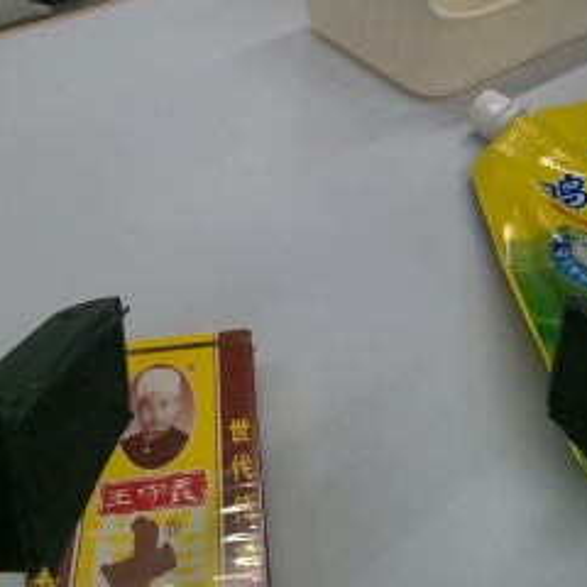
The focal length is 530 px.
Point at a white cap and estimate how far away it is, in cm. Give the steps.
Pixel: (495, 108)
Edge pixels: (478, 95), (508, 125)
Size in pixels = sqrt((508 - 478)**2 + (125 - 95)**2) = 42 px
Physical size ~ 2.0 cm
Distance = focal length * physical size / size in pixels = 530 * 2.0 / 42 = 25.2 cm
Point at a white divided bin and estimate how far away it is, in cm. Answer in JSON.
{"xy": [441, 42], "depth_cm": 25.9}
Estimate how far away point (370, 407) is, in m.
0.176
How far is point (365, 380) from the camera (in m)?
0.182
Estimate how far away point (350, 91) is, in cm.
30.2
